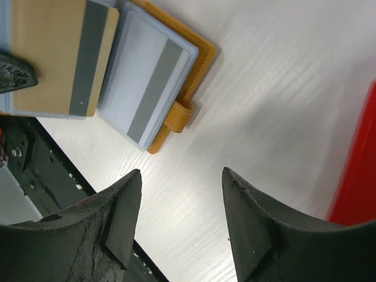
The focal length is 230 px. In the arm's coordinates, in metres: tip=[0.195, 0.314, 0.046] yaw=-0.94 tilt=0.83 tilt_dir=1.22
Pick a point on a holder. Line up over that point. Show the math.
Holder: pixel (147, 88)
Going straight down, the gripper lands at: (207, 160)
Gap right in the picture ≈ -0.038 m
Gap up in the picture ≈ 0.054 m
Picture right, in the arm's axes = (cos(yaw), sin(yaw)) = (cos(-0.94), sin(-0.94)) = (0.590, -0.808)
Picture up, in the arm's axes = (-sin(yaw), cos(yaw)) = (0.808, 0.590)
Move = gap right * picture right + gap up * picture up = -0.038 * (0.590, -0.808) + 0.054 * (0.808, 0.590) = (0.021, 0.063) m
New position = tip + move = (0.195, 0.314) + (0.021, 0.063) = (0.216, 0.377) m
Length of the move = sqrt(0.021^2 + 0.063^2) = 0.066 m
Already lined up (within 0.02 m)? 0.066 >= 0.02, so no
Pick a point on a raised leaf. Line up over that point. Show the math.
Raised leaf: pixel (59, 53)
Going straight down, the gripper lands at: (207, 160)
Gap right in the picture ≈ -0.077 m
Gap up in the picture ≈ 0.076 m
Picture right, in the arm's axes = (cos(yaw), sin(yaw)) = (cos(-0.94), sin(-0.94)) = (0.590, -0.808)
Picture up, in the arm's axes = (-sin(yaw), cos(yaw)) = (0.808, 0.590)
Move = gap right * picture right + gap up * picture up = -0.077 * (0.590, -0.808) + 0.076 * (0.808, 0.590) = (0.016, 0.107) m
New position = tip + move = (0.195, 0.314) + (0.016, 0.107) = (0.211, 0.421) m
Length of the move = sqrt(0.016^2 + 0.107^2) = 0.108 m
Already lined up (within 0.02 m)? 0.108 >= 0.02, so no
